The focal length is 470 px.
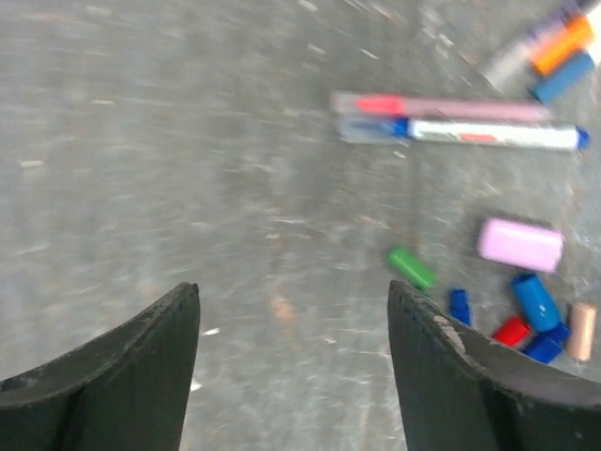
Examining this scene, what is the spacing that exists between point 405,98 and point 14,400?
0.826 ft

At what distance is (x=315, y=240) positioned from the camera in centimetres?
30.5

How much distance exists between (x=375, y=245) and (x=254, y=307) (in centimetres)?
9.4

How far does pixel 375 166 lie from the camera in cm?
28.9

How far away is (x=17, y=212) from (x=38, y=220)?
20 millimetres

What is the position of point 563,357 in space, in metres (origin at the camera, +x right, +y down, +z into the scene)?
(0.156, 0.079, 0.277)

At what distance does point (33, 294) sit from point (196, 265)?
0.148 metres

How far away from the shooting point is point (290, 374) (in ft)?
1.067

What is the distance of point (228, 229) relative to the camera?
320 millimetres

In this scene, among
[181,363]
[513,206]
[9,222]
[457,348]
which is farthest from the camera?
[9,222]

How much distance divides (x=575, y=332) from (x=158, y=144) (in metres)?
0.286

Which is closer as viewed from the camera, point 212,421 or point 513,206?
point 513,206

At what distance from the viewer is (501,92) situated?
0.863 feet

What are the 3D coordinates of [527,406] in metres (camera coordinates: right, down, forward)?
(0.028, 0.023, 0.058)

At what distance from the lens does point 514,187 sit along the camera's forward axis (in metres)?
0.271

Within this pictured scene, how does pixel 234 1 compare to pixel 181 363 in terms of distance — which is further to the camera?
pixel 234 1

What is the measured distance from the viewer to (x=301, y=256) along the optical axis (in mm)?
310

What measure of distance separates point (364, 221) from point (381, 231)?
12mm

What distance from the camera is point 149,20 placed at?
310mm

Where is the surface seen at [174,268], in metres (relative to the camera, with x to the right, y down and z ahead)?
(-0.090, 0.031, 0.335)

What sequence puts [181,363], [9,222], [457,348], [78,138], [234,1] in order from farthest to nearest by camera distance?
1. [9,222]
2. [78,138]
3. [234,1]
4. [181,363]
5. [457,348]

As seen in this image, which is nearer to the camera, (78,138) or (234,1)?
(234,1)

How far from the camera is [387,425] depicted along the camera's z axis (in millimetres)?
313
